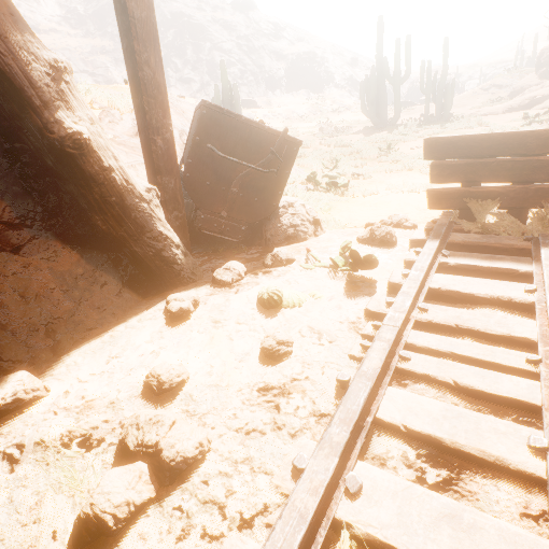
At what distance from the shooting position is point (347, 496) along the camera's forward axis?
1.17 metres

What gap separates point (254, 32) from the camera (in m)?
51.1

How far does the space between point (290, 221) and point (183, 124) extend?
307 centimetres

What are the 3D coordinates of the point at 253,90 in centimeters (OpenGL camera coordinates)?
(-275, 2405, -4488)

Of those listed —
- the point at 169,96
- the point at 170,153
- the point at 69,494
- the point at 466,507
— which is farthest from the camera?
the point at 169,96

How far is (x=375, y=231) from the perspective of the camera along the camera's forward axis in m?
3.44

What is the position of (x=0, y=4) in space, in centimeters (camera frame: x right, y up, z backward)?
(-127, 125, -158)

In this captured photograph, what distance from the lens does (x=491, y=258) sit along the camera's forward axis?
2.52m

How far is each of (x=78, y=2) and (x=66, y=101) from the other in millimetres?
77138

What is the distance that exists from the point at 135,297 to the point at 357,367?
1.73m

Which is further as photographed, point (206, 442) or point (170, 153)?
point (170, 153)

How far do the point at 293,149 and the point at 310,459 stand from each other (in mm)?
2895

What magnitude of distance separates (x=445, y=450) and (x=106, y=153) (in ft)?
7.59

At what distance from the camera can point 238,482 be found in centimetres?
127

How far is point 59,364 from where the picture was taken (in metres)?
1.86

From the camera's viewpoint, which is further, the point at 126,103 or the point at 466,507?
the point at 126,103

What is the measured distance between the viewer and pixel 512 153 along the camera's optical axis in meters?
2.76

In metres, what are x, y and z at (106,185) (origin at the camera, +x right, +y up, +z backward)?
(-1.03, 0.55, -2.10)

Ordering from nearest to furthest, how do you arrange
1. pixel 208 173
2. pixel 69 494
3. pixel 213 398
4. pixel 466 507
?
pixel 466 507, pixel 69 494, pixel 213 398, pixel 208 173

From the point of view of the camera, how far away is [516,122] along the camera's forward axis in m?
14.0

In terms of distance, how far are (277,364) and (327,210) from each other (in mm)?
3673

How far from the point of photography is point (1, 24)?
1.59 meters

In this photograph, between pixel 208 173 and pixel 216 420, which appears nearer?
pixel 216 420
